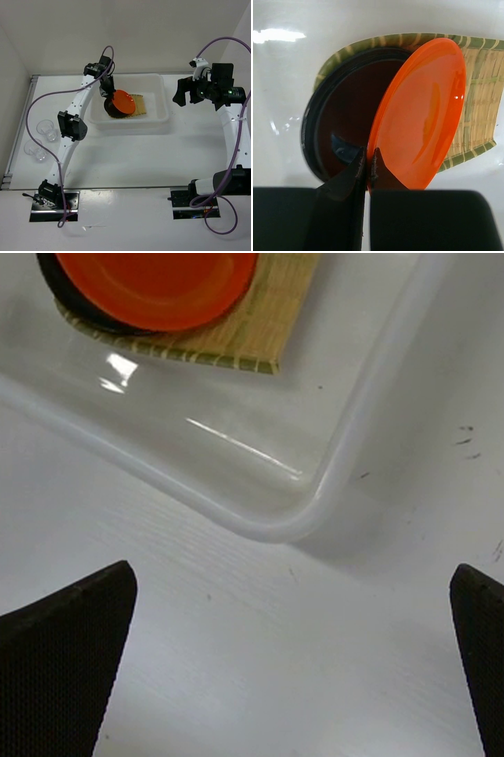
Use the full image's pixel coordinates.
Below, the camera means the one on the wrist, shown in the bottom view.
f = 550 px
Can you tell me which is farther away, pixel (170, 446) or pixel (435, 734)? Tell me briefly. From the camera's viewpoint, the farther of pixel (170, 446) and pixel (435, 734) is pixel (170, 446).
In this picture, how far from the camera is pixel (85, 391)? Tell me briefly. Pixel (85, 391) appears at a camera distance of 49.1 cm.
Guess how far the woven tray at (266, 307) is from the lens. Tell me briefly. Relative to the camera, the woven tray at (266, 307) sits at a depth of 42.1 cm.
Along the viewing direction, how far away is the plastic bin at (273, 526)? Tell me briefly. The camera sees the plastic bin at (273, 526) at a depth of 31.0 cm.
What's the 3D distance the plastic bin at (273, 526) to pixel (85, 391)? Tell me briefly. The plastic bin at (273, 526) and pixel (85, 391) are 26.4 cm apart.
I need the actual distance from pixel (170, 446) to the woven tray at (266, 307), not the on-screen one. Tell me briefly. The vector from pixel (170, 446) to the woven tray at (266, 307) has a length of 13.7 cm.
